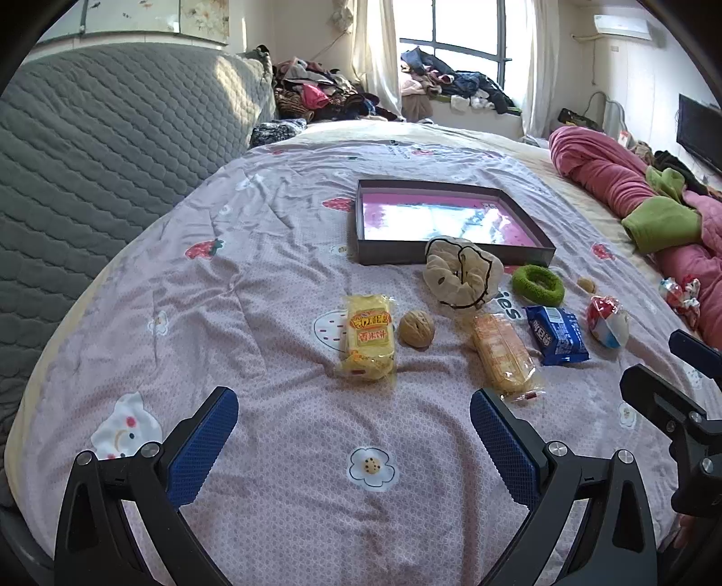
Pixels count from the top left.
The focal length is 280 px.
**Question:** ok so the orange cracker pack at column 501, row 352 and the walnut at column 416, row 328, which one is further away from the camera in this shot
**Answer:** walnut

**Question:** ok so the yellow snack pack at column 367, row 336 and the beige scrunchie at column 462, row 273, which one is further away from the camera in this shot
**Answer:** beige scrunchie

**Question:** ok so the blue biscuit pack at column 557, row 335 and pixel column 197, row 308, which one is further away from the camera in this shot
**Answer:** pixel column 197, row 308

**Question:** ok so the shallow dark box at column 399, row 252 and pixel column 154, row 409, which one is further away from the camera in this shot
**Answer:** shallow dark box at column 399, row 252

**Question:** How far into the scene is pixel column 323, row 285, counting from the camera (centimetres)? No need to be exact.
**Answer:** 31

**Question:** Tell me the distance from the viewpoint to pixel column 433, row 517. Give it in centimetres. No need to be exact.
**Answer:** 14

